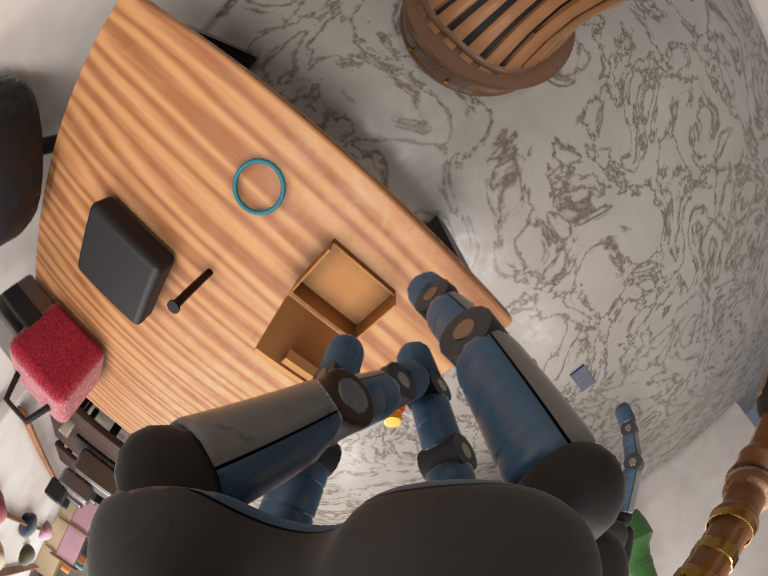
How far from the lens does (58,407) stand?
0.530 metres

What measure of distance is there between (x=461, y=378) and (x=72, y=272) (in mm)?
1104

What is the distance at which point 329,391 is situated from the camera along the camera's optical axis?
0.295 ft

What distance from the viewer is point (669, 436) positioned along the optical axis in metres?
2.315

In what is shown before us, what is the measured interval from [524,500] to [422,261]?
0.581 m

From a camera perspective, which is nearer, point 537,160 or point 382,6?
point 382,6

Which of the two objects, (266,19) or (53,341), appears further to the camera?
(266,19)

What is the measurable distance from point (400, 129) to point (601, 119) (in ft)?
3.038

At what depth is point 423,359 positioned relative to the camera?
0.176 metres

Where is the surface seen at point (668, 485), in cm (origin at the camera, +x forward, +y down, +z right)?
(243.7, 268.3, 386.4)

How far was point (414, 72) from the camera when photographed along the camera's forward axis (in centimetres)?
102.4

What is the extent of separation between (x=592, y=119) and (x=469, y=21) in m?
0.784

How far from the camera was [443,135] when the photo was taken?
1.142 meters

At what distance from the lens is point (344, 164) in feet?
1.700

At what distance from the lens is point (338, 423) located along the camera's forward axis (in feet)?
0.274

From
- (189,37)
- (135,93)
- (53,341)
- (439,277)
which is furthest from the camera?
(53,341)

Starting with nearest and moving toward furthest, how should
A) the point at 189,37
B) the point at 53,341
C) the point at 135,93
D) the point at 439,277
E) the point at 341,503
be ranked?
1. the point at 439,277
2. the point at 189,37
3. the point at 135,93
4. the point at 53,341
5. the point at 341,503

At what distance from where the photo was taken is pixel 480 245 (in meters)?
1.359

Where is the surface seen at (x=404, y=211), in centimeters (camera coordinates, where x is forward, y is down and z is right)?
(55.9, -13.8, 3.7)

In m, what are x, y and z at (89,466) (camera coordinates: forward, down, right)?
(1.091, 1.075, -1.774)

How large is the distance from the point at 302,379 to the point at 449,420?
385 millimetres

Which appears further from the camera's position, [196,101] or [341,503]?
[341,503]

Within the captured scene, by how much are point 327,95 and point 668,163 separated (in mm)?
1714
